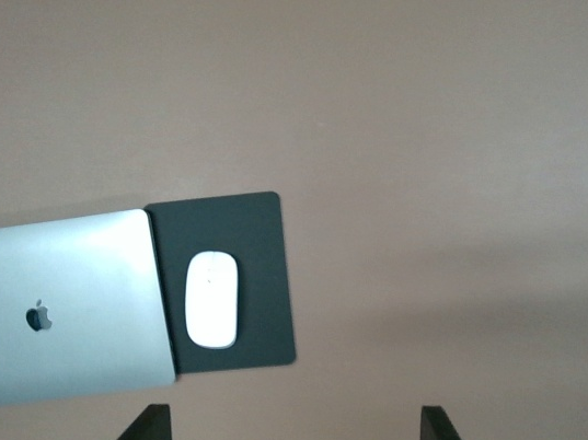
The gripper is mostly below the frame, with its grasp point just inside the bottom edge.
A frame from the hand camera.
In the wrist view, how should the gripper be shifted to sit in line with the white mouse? Left: 0.115m, up: 0.030m.
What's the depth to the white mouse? About 0.485m.
